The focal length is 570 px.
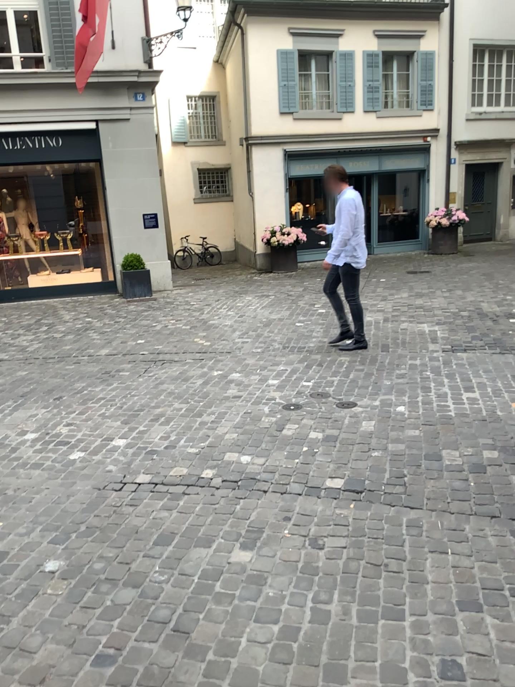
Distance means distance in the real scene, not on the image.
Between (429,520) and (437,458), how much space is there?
2.26 ft

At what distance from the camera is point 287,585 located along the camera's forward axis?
2424 millimetres

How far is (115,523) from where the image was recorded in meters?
3.00

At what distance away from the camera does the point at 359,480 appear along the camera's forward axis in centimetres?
331

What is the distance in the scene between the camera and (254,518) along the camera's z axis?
2992 mm

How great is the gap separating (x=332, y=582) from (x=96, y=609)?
3.24 feet

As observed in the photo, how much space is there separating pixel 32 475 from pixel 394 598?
239 cm

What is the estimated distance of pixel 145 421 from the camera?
14.4 ft

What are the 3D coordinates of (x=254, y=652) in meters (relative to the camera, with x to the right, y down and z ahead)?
(-0.01, 1.15, 2.06)

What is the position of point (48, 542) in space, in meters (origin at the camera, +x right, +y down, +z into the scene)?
(-1.04, 1.03, 2.85)

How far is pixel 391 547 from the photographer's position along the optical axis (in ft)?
8.69

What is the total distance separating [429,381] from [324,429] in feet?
4.21

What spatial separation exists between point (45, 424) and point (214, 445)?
1466mm

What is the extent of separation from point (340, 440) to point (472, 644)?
1850 millimetres

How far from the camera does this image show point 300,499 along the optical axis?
124 inches

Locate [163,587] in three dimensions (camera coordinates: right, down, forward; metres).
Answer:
(-0.40, 1.09, 2.45)

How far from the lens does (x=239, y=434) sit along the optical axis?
4.05m

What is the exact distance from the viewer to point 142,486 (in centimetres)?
340
